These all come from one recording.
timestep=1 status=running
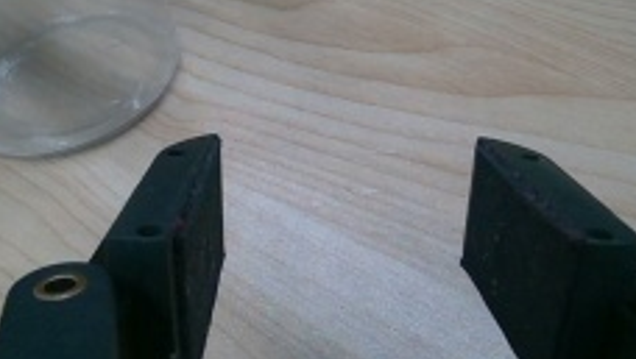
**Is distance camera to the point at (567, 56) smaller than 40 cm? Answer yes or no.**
yes

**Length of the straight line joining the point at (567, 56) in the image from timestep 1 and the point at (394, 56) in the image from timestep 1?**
5.5 cm

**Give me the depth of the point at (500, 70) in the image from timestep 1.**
19.2 cm

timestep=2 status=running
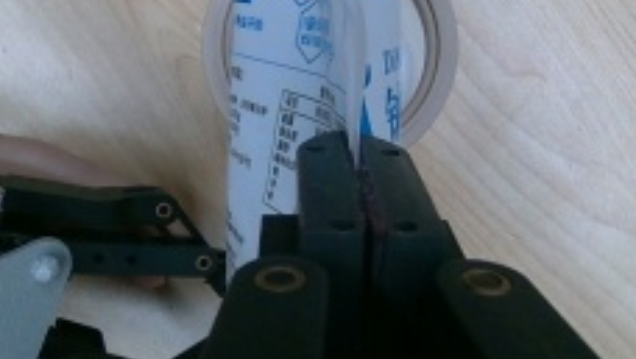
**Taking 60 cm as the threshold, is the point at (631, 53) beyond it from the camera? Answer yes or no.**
no

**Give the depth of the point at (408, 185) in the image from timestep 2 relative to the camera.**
9.5 cm

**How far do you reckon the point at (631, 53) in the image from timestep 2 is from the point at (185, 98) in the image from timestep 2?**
20.7 cm

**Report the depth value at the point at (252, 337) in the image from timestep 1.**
14.2 cm

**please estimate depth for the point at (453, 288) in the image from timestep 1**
14.7 cm

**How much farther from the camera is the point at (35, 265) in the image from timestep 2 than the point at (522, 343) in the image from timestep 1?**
4.1 cm

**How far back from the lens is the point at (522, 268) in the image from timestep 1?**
8.5 cm

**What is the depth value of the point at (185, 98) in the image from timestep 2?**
27.6 cm

